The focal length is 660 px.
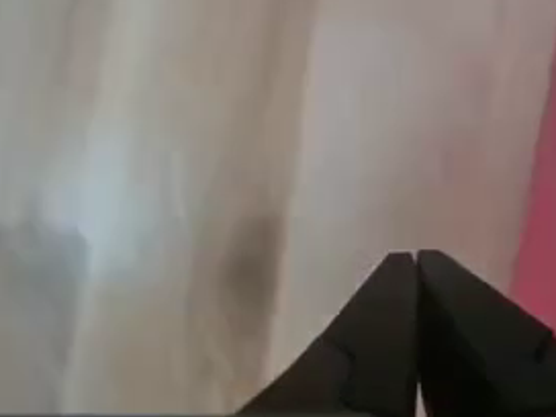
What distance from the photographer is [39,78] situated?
157 mm

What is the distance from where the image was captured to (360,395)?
6.2 centimetres

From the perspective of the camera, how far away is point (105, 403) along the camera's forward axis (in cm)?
15.4

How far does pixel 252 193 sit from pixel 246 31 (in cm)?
3.9

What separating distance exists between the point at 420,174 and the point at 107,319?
7.9cm

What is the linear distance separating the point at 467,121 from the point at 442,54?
18 mm

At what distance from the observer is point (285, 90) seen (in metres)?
0.157

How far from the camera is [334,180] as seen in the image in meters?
0.156

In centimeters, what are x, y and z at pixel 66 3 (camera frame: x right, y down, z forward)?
(-4.8, -4.8, 15.8)

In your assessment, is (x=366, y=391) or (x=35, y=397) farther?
(x=35, y=397)

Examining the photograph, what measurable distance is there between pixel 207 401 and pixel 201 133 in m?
0.060

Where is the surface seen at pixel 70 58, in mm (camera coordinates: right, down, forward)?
(-47, -35, 157)

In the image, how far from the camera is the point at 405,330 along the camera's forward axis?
7.6 centimetres

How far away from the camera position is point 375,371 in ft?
0.217

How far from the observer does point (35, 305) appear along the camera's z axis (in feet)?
0.506

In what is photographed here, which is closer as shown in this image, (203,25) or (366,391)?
(366,391)

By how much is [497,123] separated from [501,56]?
1.7 centimetres

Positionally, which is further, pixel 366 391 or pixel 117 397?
pixel 117 397

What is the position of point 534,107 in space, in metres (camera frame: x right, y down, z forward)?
(0.064, -0.025, 0.157)

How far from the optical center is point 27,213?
155mm

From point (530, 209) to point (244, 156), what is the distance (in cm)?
7.0
